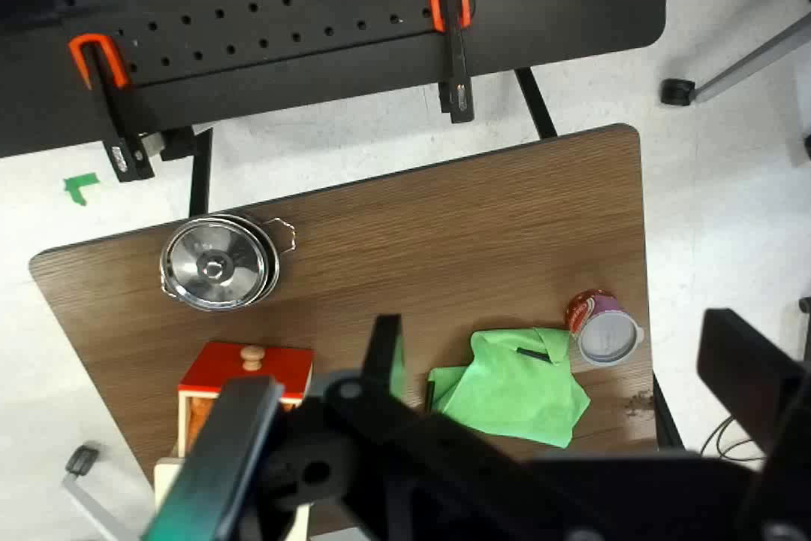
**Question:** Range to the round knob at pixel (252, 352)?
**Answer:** 54.6 centimetres

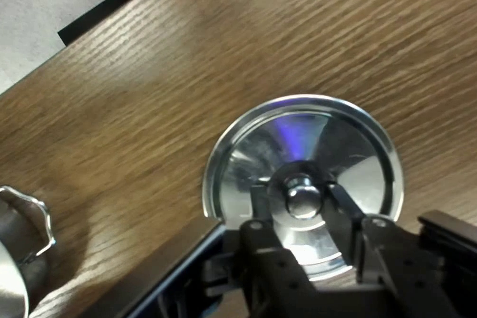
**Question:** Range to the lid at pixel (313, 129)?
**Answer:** 15.8 centimetres

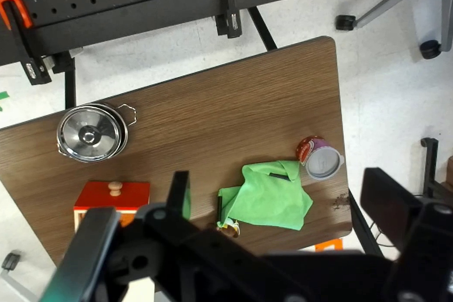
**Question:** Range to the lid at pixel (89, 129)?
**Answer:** 50.0 centimetres

